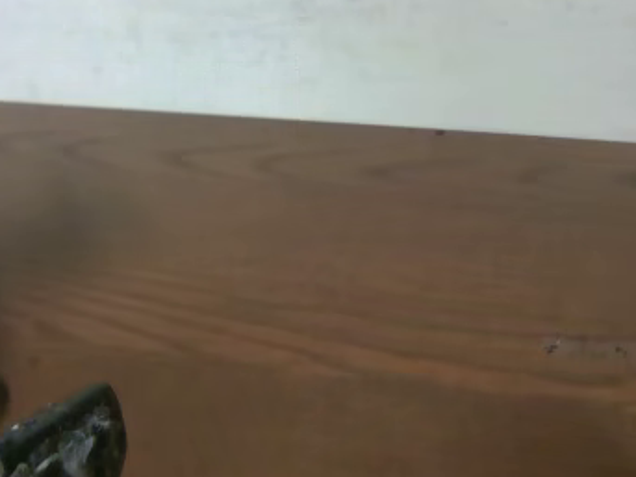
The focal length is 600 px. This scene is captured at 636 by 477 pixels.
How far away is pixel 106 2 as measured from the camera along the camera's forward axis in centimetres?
65.1

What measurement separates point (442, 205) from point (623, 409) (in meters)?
0.228

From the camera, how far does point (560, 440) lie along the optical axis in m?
0.282

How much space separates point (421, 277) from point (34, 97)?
0.551 metres

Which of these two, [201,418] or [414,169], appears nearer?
[201,418]

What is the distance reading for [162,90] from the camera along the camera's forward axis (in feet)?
2.246

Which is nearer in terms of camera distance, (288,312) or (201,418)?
(201,418)

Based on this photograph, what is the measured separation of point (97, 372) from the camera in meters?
0.359

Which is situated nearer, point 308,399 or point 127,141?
point 308,399

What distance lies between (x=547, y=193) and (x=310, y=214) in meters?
0.198

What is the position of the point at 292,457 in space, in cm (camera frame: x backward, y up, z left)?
(-29.4, -10.4, 1.1)

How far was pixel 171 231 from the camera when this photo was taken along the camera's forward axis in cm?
48.0

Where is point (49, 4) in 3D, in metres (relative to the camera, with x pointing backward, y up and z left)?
(-0.674, 0.245, 0.277)

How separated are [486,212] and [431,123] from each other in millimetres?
172

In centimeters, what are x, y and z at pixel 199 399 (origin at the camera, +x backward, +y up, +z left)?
(-33.2, -8.5, 6.1)

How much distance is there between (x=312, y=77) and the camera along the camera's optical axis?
2.035 ft

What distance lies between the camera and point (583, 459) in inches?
10.68

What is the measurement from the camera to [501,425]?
0.294 metres

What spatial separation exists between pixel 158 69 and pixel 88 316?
1.164 ft

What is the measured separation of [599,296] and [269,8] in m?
0.417

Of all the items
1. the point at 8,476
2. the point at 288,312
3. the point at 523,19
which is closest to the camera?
the point at 8,476

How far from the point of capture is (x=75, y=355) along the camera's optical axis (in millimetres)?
371

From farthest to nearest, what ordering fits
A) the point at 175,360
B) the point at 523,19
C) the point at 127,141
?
the point at 127,141 > the point at 523,19 > the point at 175,360
